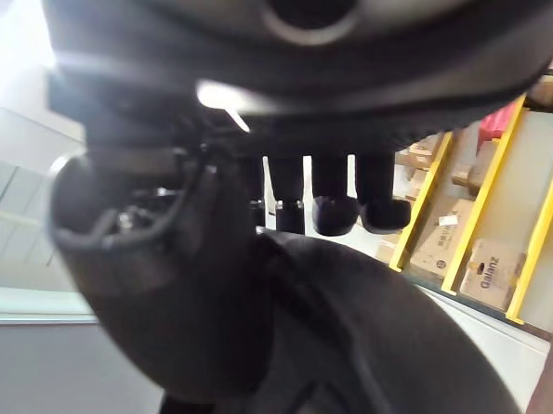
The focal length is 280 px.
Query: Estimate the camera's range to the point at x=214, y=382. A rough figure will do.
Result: about 66 mm
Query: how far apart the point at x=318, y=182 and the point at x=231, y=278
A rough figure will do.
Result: about 71 mm
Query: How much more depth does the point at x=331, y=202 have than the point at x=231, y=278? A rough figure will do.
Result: about 59 mm
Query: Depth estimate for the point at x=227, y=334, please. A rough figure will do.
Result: about 64 mm
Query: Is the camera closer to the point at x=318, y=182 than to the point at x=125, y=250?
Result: no
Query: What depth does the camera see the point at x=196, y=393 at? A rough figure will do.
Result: about 67 mm
